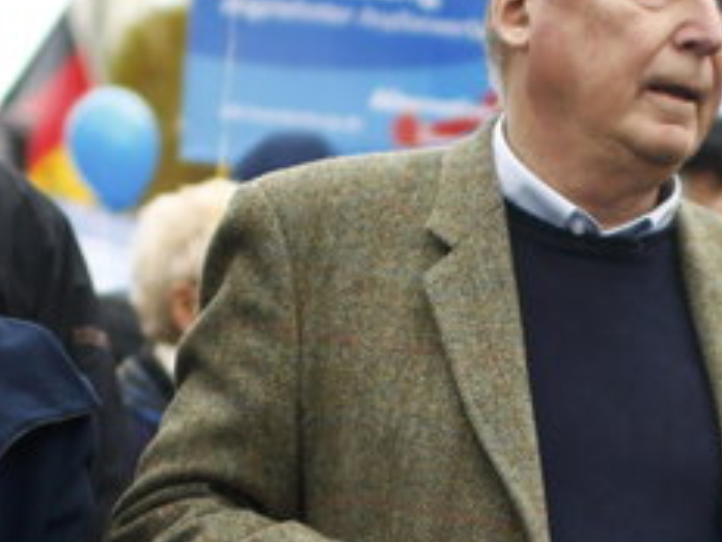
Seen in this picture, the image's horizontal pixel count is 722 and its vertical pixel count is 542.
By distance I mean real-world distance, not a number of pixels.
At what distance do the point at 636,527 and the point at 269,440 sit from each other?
450 mm

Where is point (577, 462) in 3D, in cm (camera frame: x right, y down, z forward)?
(26, 23, 345)

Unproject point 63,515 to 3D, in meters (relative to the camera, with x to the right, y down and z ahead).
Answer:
(-0.35, 0.29, 3.47)

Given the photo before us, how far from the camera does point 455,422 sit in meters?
3.41

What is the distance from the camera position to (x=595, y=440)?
3.46 metres

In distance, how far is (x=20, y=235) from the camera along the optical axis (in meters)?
4.26

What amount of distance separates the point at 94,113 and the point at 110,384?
6.10 metres

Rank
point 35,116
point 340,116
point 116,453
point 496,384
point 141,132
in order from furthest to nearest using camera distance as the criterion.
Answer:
1. point 35,116
2. point 141,132
3. point 340,116
4. point 116,453
5. point 496,384

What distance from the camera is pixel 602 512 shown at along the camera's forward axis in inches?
135

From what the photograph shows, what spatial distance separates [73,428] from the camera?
3.48 meters

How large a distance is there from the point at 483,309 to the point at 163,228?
2.43 m

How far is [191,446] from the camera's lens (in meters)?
3.42

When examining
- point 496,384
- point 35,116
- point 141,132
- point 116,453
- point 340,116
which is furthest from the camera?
point 35,116

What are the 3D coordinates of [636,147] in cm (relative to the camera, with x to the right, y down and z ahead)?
(34, -15, 353)

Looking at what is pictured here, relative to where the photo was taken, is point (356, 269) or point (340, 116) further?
point (340, 116)

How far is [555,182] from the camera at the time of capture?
3607 mm

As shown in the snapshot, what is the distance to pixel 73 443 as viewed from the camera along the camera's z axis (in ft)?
11.4

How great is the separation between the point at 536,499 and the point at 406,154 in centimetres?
56

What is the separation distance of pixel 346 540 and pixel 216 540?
0.19m

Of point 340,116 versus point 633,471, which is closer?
point 633,471

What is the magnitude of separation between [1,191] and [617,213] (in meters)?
1.08

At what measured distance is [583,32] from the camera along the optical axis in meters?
3.57

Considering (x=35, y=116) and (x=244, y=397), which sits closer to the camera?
(x=244, y=397)
